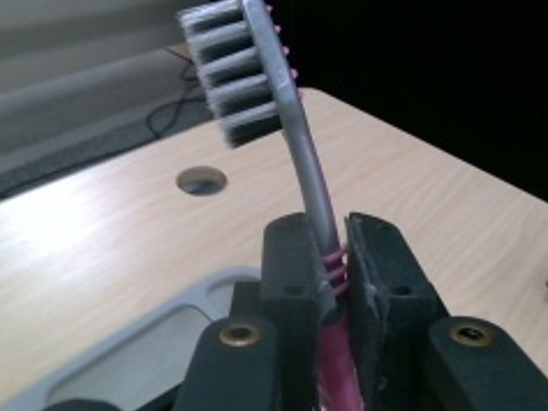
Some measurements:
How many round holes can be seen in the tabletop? There is one round hole in the tabletop.
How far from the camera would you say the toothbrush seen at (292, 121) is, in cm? 9.4 centimeters
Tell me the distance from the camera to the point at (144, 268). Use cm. 39.6 centimeters
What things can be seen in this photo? Toothbrush, black gripper, wooden table, grey tray, dark cable
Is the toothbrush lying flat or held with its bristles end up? It is held up, leaning a little, with the bristles end at the top.
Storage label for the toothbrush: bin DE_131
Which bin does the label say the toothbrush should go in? Bin DE_131
